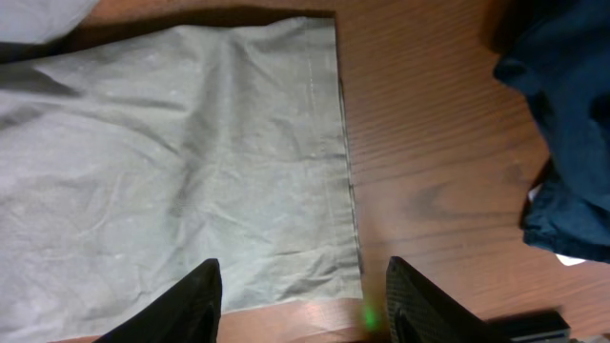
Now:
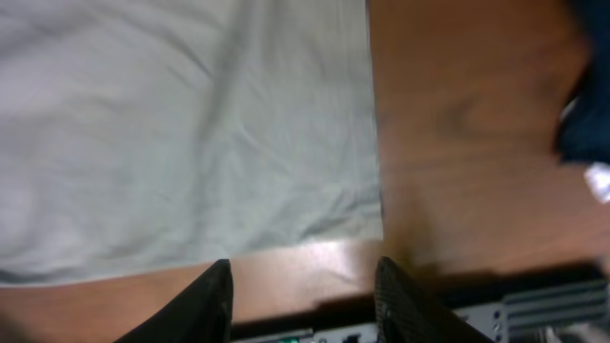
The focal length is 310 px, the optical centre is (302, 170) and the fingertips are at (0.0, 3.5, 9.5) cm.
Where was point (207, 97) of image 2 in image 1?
[178, 177]
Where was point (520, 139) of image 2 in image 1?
[489, 220]
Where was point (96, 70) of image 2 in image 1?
[59, 156]
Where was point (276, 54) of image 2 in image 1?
[247, 136]
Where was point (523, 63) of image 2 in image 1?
[491, 158]
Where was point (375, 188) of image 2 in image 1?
[354, 252]
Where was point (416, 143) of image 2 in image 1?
[390, 219]
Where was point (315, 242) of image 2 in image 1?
[296, 302]
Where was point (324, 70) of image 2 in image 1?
[298, 148]
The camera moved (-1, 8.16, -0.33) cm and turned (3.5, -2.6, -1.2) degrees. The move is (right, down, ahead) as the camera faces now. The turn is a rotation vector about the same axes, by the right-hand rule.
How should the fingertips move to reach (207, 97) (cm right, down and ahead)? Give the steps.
Match in image 1: (178, 177)
Lens distortion: small
Corrected for the turn = (178, 177) rotated by (-3.5, 2.6, 1.2) degrees = (193, 193)
Parallax in y = 193 - 97 = 96 px
Pixels from centre = 193 - 170 = 23 px
Depth = (focal length * move down - pixels from centre * move ahead) / parallax = (310 * 8.16 - 23 * (-0.33)) / 96 = (2529.6 - (-7.59)) / 96 = 2537.19 / 96 = 26.4 cm
Right of the camera = (x - centre x) * depth / focal length = (207 - 302) * 26.4 / 310 = -8.1 cm
Down from the camera = (y - centre y) * depth / focal length = (97 - 170) * 26.4 / 310 = -6.2 cm
From the fingertips = (right, down, depth) - fingertips = (-8.1, -6.2, 26.4) - (0.0, 3.5, 9.5) = (-8.1, -9.7, 16.9) cm
Would the fingertips close on that exact spot? no
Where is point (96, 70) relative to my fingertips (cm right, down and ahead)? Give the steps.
Match in image 1: (59, 156)
Lens distortion: small
Corrected for the turn = (59, 156) rotated by (-3.5, 2.6, 1.2) degrees = (81, 170)
Parallax in y = 170 - 70 = 100 px
Pixels from centre = 170 - 170 = 0 px
Depth = (focal length * move down - pixels from centre * move ahead) / parallax = (310 * 8.16 - 0 * (-0.33)) / 100 = (2529.6 - 0) / 100 = 2529.6 / 100 = 25.3 cm
Right of the camera: about -17.0 cm
Down from the camera: about -8.2 cm
From the fingertips = (right, down, depth) - fingertips = (-17.0, -8.2, 25.3) - (0.0, 3.5, 9.5) = (-17.0, -11.7, 15.8) cm
Would the fingertips close on that exact spot? no
